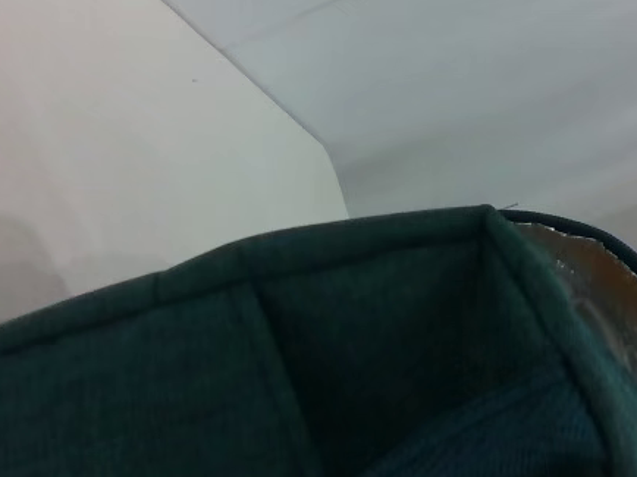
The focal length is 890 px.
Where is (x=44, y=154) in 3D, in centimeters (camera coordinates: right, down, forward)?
(-10.7, -3.3, 35.7)

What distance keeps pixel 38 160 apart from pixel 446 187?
0.80 metres

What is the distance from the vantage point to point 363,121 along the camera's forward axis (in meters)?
0.82

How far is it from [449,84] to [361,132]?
10.1cm

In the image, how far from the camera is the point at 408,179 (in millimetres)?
1031

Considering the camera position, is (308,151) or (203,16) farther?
(308,151)

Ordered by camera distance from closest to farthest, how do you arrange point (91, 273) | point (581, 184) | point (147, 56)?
point (91, 273)
point (147, 56)
point (581, 184)

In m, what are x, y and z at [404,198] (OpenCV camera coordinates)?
(0.106, -0.049, 1.099)

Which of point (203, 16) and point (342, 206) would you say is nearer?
point (203, 16)

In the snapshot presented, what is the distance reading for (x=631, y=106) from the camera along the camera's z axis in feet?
3.28

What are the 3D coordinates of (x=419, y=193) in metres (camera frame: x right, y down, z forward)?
(0.123, -0.056, 1.089)

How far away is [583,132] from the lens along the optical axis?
3.426 feet

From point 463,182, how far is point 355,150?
0.26 metres

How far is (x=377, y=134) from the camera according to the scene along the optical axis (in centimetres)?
86.2

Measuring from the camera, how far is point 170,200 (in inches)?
18.13

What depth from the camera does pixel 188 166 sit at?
49.8 cm

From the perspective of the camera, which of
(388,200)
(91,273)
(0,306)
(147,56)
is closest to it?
(0,306)

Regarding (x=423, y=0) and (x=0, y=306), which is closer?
(x=0, y=306)

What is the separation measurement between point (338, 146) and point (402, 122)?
2.60 inches

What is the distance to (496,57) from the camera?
2.503 feet

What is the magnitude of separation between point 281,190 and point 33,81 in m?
0.30

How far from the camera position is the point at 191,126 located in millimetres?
525

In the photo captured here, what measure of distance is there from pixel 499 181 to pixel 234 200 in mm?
658
